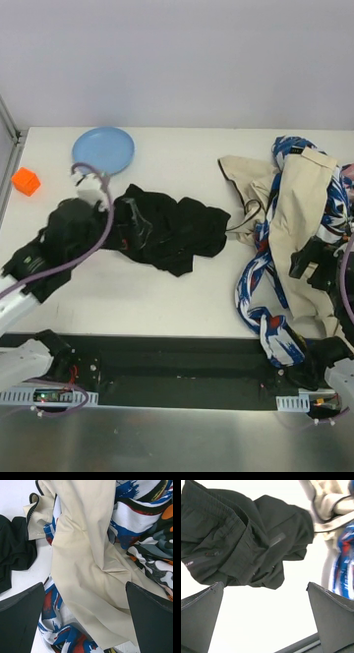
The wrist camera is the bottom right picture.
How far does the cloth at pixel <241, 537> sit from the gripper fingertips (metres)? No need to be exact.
0.14 metres
